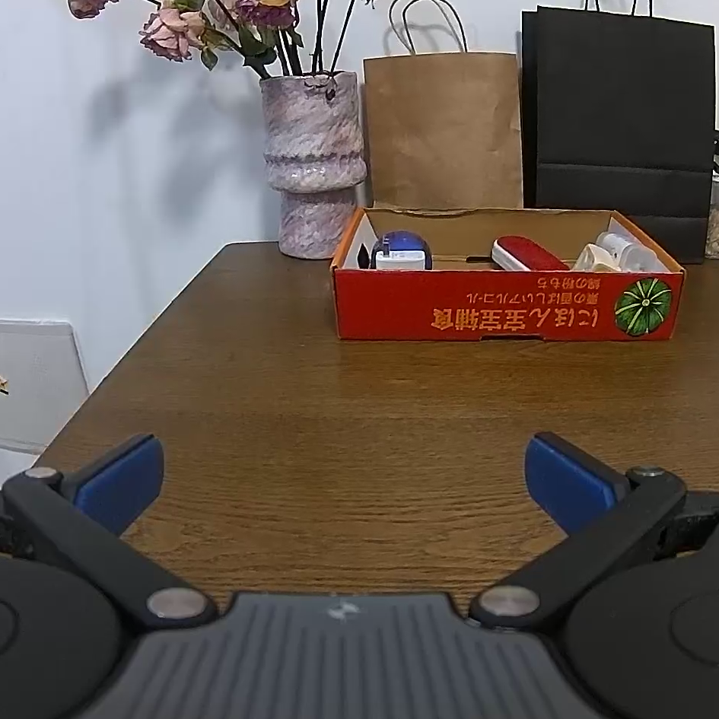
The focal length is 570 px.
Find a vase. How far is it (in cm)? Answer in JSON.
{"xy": [312, 114], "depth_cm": 65.7}
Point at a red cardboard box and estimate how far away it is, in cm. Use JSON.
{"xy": [460, 300], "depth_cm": 49.1}
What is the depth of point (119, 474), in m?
0.11
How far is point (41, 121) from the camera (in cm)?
82.6
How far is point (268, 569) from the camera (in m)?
0.28
